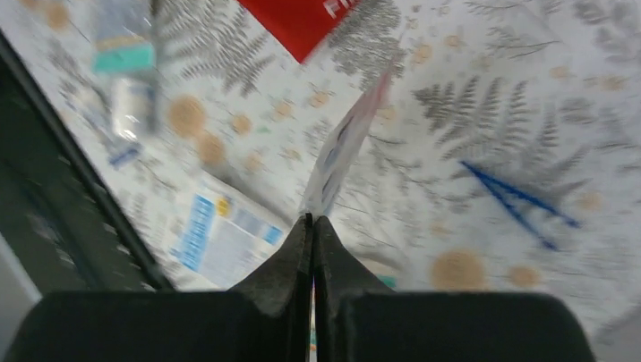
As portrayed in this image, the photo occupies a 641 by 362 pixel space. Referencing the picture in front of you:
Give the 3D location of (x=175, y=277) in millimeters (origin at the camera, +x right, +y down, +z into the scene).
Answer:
(-147, 98, 391)

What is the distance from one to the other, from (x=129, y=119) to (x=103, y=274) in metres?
0.17

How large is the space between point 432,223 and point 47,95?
0.41 metres

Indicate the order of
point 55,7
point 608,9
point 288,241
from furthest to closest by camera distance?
point 55,7 > point 608,9 > point 288,241

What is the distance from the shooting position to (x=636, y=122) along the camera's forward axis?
0.31m

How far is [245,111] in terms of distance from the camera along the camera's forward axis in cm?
36.3

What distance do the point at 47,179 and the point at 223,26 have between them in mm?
250

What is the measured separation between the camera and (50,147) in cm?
40.3

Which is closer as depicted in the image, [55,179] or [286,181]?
[286,181]

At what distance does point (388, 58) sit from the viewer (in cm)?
33.6

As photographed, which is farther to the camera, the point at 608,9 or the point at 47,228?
the point at 47,228

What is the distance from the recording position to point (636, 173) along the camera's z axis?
12.21 inches

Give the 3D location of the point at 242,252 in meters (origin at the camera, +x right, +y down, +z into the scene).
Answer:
(-0.072, 0.065, 0.354)

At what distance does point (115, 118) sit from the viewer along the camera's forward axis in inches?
14.01

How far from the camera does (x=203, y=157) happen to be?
374 mm

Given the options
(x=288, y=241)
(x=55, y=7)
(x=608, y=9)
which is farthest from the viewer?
(x=55, y=7)

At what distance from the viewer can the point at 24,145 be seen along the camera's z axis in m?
0.41

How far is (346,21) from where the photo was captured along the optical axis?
339mm

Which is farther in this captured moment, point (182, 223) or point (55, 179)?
point (55, 179)

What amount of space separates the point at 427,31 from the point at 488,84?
6.8cm

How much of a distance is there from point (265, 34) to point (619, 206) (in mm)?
335

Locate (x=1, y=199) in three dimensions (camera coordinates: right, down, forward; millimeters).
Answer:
(-351, 21, 417)

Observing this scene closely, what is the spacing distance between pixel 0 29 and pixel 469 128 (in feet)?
1.62
